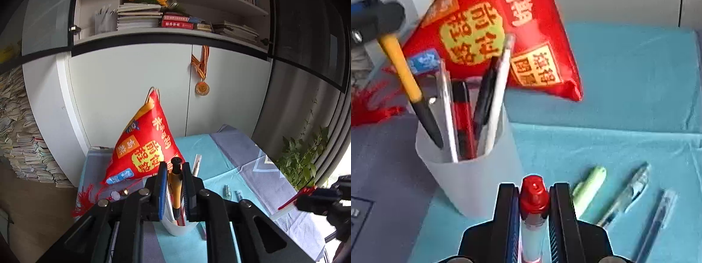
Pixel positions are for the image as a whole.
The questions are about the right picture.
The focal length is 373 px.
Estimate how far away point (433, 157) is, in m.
0.276
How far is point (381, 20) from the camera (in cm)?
18.0
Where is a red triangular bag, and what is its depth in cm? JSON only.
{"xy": [512, 18], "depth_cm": 34.6}
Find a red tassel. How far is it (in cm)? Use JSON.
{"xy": [367, 108], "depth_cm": 43.2}
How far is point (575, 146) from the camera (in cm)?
35.4
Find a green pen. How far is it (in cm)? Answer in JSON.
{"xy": [630, 190], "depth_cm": 30.6}
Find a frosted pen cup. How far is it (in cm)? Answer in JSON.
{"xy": [469, 175], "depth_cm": 25.7}
